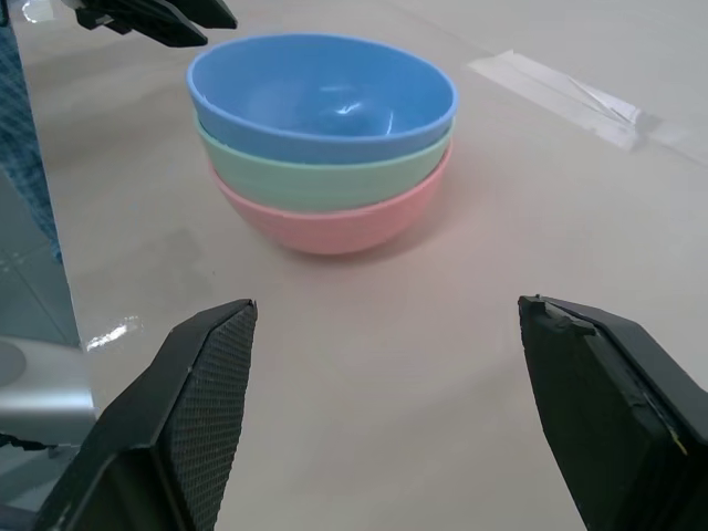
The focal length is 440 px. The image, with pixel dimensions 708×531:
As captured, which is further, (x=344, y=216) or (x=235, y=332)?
(x=344, y=216)

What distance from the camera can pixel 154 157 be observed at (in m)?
0.325

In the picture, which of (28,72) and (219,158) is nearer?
(219,158)

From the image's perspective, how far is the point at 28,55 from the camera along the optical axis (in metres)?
0.452

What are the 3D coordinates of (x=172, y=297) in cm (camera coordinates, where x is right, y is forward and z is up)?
(-9.6, 23.9, -1.7)

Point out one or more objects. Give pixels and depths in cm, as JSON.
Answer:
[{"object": "small smooth salmon-pink bowl", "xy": [344, 226], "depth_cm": 20.8}, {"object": "pale mint-green bowl", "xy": [321, 174], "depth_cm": 18.6}]

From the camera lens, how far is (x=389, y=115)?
0.885 ft

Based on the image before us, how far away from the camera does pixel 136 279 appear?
24.9 cm

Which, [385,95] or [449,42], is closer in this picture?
[385,95]

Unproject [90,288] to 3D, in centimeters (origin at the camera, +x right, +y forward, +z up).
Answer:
(-14.6, 24.5, -1.3)

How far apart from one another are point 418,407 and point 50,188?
0.963 feet

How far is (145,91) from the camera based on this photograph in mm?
391

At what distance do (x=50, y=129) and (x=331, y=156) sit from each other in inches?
11.92

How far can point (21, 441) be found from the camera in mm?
377

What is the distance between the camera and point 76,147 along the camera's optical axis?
1.109ft

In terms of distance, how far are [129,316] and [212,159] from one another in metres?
0.095

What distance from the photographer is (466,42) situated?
43.7 centimetres

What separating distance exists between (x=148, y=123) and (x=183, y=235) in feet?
0.470
